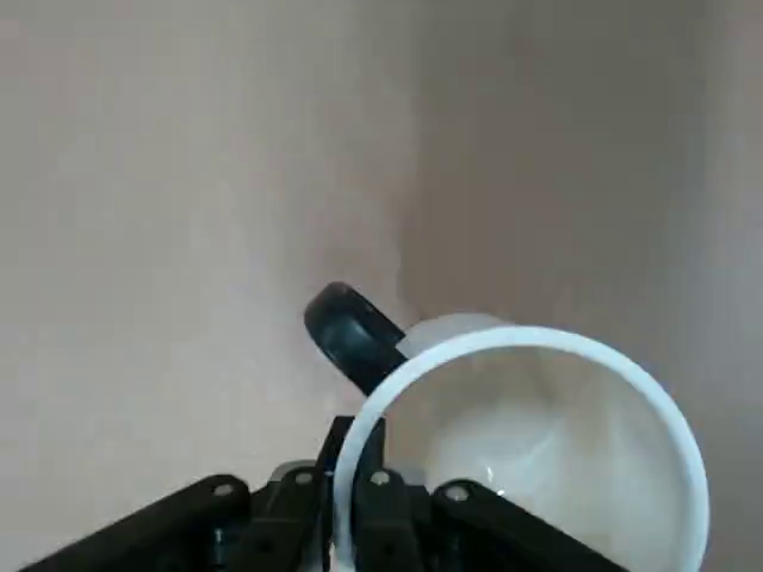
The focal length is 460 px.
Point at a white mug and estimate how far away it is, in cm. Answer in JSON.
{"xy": [541, 414], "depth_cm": 16.1}
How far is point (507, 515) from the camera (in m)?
0.095
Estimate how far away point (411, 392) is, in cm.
16.1
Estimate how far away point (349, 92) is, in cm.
23.9
